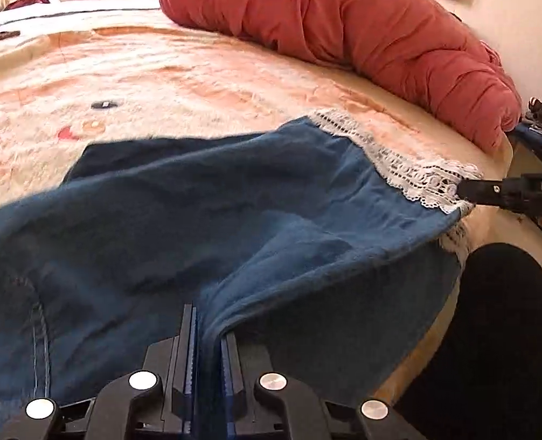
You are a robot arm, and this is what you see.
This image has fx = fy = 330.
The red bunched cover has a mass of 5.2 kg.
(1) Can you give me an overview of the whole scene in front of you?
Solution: A dark blue garment with a white lace edge is spread over what looks like a bed with a peach-coloured patterned sheet. Your black gripper, marked with white dots, is at the fabric in the foreground, and another dark tool reaches the lace from the right. A bunched red cover lies along the far side.
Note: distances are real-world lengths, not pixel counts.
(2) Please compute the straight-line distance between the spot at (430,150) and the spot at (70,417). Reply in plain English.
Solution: I'd say 0.523 metres.
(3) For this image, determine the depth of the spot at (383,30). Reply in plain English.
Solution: Looks like 0.659 metres.
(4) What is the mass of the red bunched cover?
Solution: The red bunched cover has a mass of 5.2 kg.
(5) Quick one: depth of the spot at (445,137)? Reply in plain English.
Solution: The camera is 0.574 metres from the spot at (445,137).
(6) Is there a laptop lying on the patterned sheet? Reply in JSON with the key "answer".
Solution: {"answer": "no"}
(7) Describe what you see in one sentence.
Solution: Black gripper fingers are at a dark blue garment with white lace trim, which lies on a peach-coloured patterned sheet with a bunched red cover behind it.
